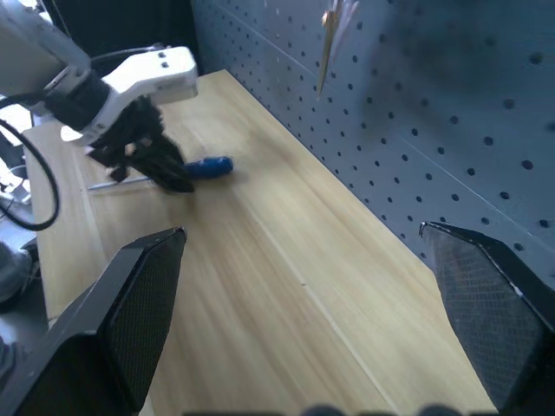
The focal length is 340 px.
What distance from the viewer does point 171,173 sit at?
35.8cm

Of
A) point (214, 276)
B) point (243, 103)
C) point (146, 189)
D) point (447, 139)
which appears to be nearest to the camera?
point (447, 139)

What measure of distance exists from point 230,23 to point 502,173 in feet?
1.35

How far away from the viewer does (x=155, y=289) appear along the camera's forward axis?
0.08m

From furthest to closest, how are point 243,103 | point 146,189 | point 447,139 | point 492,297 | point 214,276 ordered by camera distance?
point 243,103
point 146,189
point 214,276
point 447,139
point 492,297

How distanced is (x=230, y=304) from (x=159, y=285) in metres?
0.21

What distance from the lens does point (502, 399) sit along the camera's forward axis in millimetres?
68

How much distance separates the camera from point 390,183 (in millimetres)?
318

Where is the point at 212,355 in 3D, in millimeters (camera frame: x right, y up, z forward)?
(-45, -113, 259)

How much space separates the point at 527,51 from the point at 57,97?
1.005 ft

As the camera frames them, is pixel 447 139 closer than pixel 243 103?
Yes

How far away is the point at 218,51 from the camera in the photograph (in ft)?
1.84

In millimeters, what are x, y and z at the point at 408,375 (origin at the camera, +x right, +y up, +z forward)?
(100, -123, 249)

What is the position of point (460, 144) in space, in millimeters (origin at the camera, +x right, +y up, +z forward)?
(130, 44, 234)

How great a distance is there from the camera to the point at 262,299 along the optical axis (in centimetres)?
29.0

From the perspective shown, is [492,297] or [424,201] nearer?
[492,297]

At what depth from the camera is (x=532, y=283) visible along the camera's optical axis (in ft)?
0.22

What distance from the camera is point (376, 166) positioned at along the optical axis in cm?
32.5

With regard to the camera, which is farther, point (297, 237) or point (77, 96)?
point (297, 237)

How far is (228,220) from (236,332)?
0.12 meters

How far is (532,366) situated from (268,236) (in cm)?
27.7

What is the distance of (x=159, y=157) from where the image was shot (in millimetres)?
338

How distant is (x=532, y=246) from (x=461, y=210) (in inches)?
2.00
